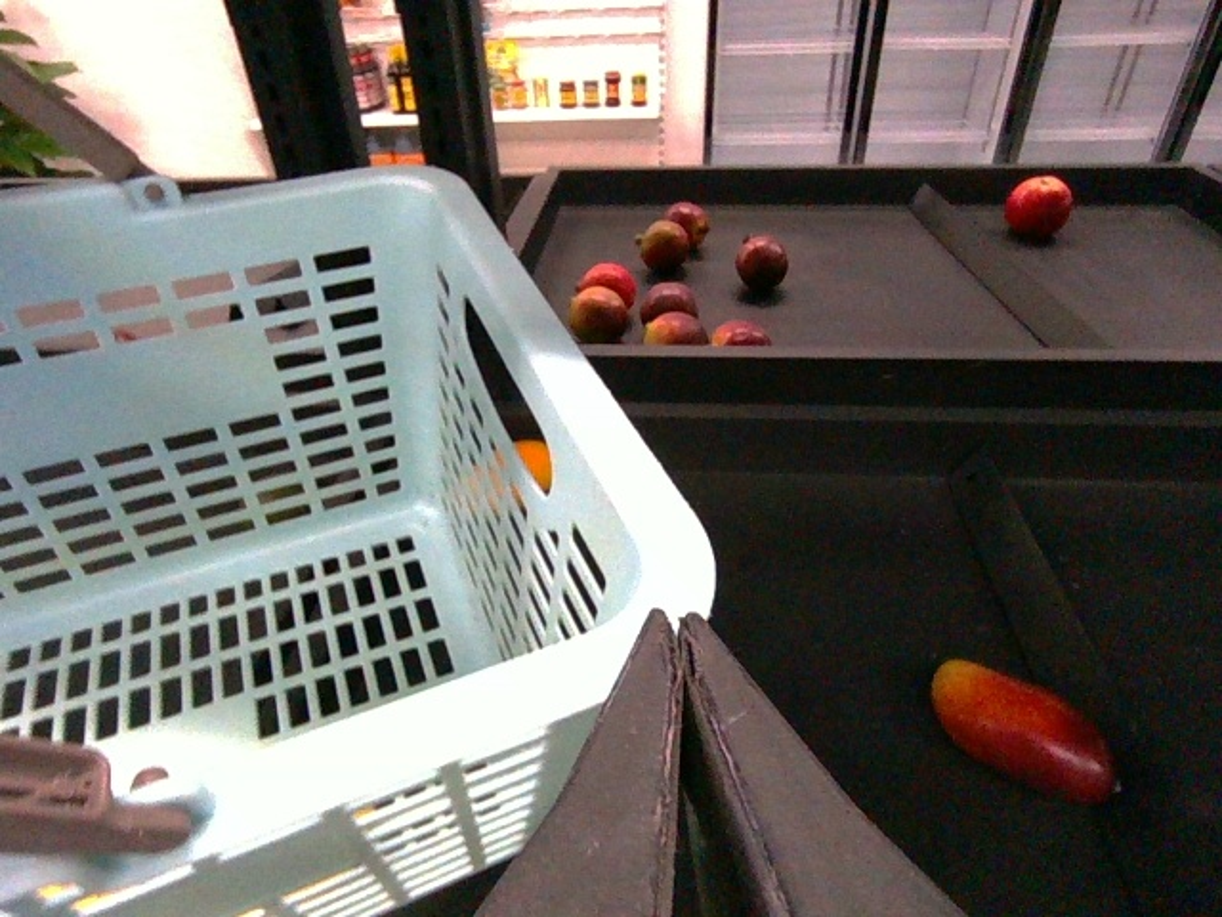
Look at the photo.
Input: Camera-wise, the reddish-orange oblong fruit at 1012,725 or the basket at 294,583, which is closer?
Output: the basket
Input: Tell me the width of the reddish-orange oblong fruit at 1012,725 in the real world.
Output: 6.2 centimeters
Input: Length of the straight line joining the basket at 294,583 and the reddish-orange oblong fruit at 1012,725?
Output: 46.2 centimeters
